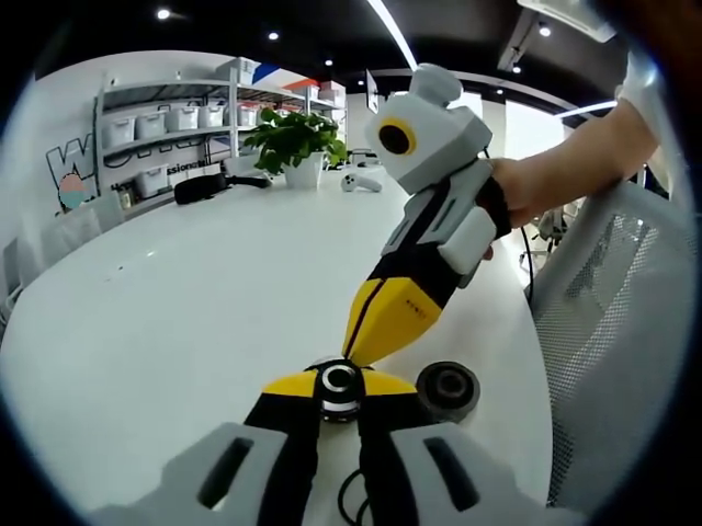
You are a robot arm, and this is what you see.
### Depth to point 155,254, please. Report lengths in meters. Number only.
0.317

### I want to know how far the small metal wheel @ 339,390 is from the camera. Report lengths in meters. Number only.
0.113

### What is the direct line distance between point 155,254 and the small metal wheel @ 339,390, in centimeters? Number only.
41.4

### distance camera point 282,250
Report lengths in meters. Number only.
0.321

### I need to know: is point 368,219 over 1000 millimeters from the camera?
no

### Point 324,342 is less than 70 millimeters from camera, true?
no

